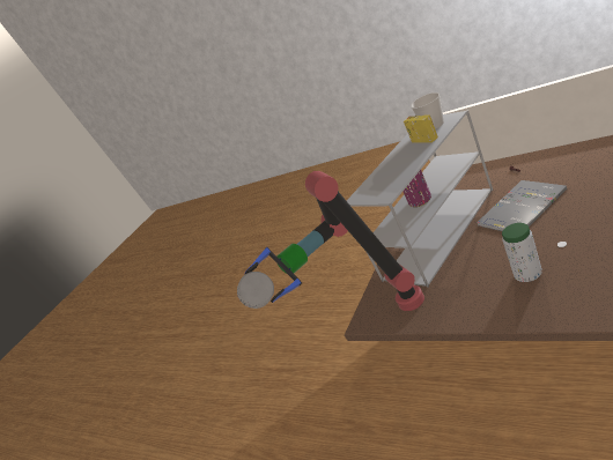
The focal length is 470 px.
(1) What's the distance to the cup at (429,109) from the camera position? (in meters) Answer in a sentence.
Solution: The camera's distance to the cup at (429,109) comes out to 1.41 meters.
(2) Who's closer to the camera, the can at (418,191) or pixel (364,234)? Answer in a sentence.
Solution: Checking the can at (418,191) against pixel (364,234), the one with less depth is pixel (364,234).
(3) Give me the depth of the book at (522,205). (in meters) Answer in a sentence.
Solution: From the viewpoint of this photo, the book at (522,205) is 1.41 meters away.
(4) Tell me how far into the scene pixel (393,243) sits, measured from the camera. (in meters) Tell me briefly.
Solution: Pixel (393,243) has a depth from the camera of 1.33 meters.
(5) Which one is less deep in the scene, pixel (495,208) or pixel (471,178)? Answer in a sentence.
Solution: Between pixel (495,208) and pixel (471,178), the one that comes first in depth is pixel (495,208).
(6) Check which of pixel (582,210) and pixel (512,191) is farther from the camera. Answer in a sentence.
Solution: In this photo, of pixel (582,210) and pixel (512,191), the more distant one is pixel (512,191).
